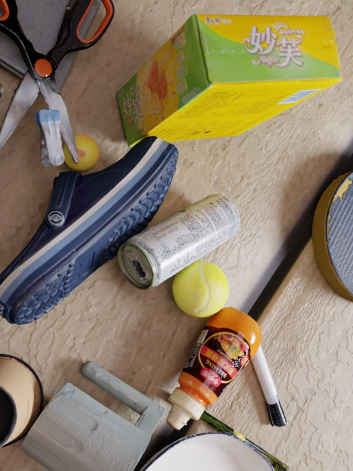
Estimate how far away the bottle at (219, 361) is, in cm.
68.3
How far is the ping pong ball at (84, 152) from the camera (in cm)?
65.6
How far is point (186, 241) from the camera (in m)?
0.64
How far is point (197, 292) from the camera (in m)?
0.66
